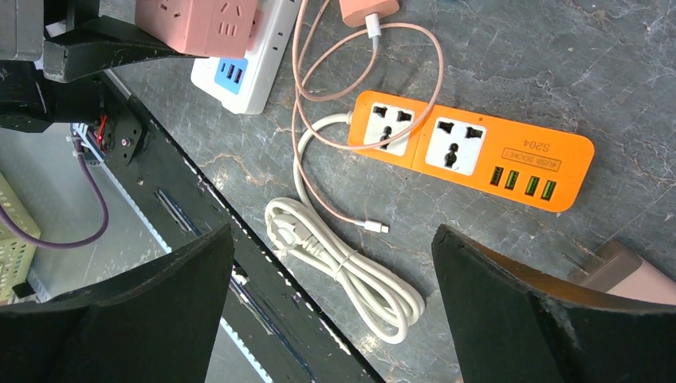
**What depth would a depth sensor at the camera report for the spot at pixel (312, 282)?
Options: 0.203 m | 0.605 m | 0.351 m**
0.351 m

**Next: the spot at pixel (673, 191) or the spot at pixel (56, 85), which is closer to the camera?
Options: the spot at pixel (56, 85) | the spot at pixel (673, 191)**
the spot at pixel (673, 191)

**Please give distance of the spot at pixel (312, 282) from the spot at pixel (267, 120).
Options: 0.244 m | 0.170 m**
0.170 m

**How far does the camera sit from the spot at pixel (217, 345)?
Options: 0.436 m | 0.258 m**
0.436 m

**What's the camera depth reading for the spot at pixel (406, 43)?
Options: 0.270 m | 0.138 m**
0.270 m

